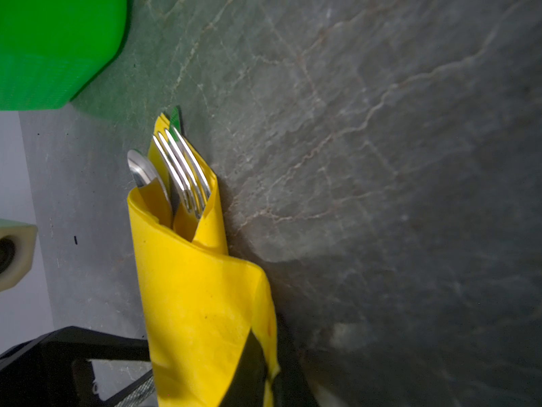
### Depth ordering question: pixel (204, 114) in front of pixel (355, 175) relative to the camera? Write 1 for yes and 0 for no.
0

### Would pixel (16, 105) be more than 10 centimeters from the camera in this shot? Write 1 for yes and 0 for no.
1

### how far away is pixel (66, 163) from the camera in this shot
27.4 centimeters

### Which has more distance from the camera: pixel (222, 308) or pixel (95, 24)?
Pixel (95, 24)

### How far is pixel (95, 24) to pixel (204, 114)?
9.1 centimeters

### how far away is pixel (79, 28) from the camera in this shot
12.4 centimeters

### Estimate how far pixel (79, 28) lies from pixel (66, 163) in the physical scene.
21.0 centimeters

### I'm wondering how far pixel (16, 105) is from pixel (222, 308).
25.7 centimeters

